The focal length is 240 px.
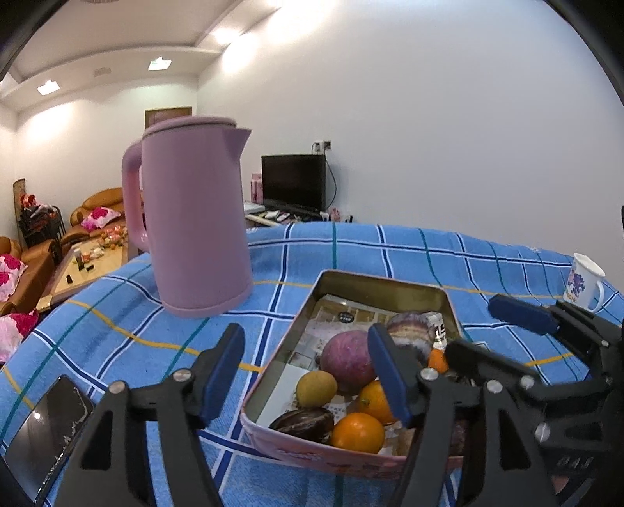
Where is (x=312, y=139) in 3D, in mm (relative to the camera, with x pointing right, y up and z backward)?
(56, 1052, -1760)

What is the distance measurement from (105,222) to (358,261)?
3220 mm

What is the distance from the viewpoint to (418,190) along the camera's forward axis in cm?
130.3

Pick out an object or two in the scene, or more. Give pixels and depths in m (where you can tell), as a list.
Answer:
- tin (386, 283): 0.260 m
- tan-yellow round fruit (316, 388): 0.137 m
- mug (583, 283)
- phone (46, 437)
- kettle (194, 218): 0.226 m

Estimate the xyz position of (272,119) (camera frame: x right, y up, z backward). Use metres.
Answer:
(-0.333, 1.458, -2.010)

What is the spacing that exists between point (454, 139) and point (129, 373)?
1570 mm

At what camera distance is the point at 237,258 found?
28.1 cm

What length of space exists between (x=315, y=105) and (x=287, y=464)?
82.13 inches

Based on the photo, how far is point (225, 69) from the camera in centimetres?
231.3

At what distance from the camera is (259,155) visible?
2.314 metres

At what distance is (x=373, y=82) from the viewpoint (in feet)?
3.986

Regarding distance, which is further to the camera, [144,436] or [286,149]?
[286,149]

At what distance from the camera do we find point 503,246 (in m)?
0.355

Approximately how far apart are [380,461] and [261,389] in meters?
0.091

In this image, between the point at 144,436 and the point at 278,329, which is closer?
the point at 144,436

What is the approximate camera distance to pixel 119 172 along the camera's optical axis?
106.70 inches

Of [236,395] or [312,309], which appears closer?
[236,395]

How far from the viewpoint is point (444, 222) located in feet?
4.080
